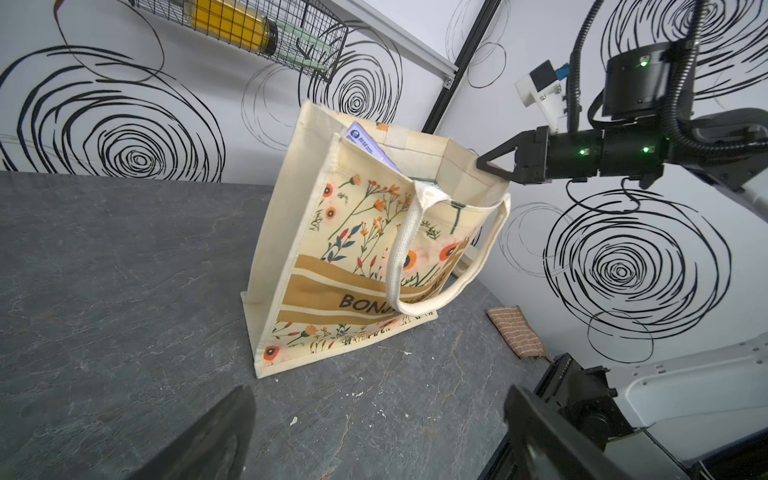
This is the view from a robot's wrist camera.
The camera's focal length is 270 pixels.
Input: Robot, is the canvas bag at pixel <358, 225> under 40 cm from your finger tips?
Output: Yes
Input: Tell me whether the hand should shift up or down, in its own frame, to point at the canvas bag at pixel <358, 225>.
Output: Down
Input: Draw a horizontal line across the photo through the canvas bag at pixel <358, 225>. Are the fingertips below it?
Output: Yes
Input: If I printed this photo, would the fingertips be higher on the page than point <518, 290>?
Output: No
